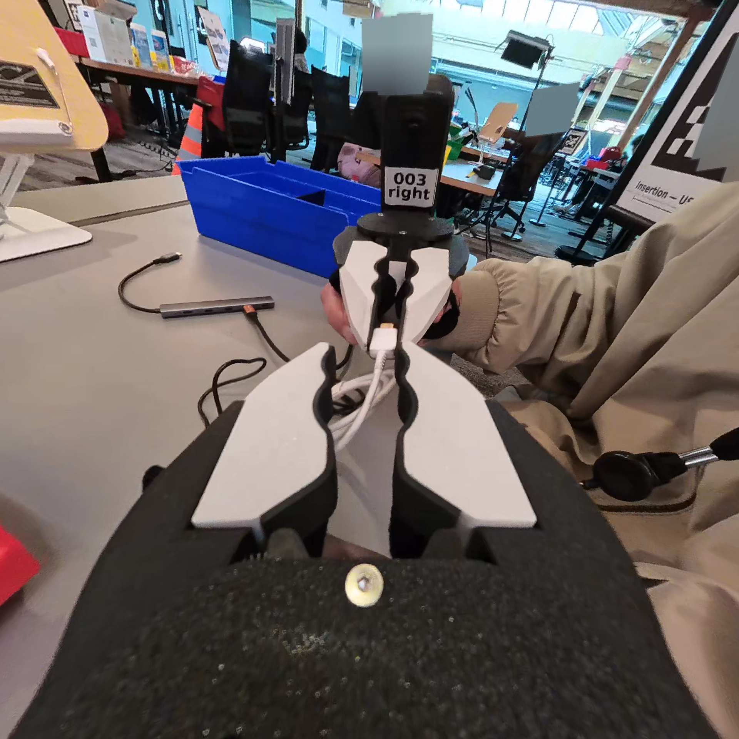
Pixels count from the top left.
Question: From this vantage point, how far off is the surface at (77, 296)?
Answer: Somewhere near 34.1 cm.

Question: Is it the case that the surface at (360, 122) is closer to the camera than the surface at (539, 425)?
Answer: no

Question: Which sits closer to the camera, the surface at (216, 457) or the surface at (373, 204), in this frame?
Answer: The surface at (216, 457), by the look of it.

